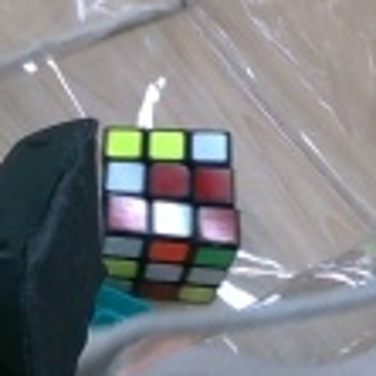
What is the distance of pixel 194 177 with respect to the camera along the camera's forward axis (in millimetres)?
311

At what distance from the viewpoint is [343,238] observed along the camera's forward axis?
37.6 cm

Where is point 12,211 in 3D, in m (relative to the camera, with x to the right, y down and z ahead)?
(-0.018, 0.002, 0.077)

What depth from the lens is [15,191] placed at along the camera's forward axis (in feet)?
0.266

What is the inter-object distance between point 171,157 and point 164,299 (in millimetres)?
69

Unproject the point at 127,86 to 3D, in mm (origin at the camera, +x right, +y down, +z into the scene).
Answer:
(-33, -57, 410)

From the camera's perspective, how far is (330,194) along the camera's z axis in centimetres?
39.0

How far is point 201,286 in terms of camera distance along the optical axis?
32.8 cm

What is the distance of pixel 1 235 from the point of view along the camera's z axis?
72 mm

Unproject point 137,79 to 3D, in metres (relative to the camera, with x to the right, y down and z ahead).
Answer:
(-0.028, -0.061, 0.414)

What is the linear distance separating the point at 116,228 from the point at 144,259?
0.022m

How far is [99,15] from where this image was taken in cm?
43.7

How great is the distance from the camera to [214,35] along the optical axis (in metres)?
0.442

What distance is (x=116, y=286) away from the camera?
12.99 inches
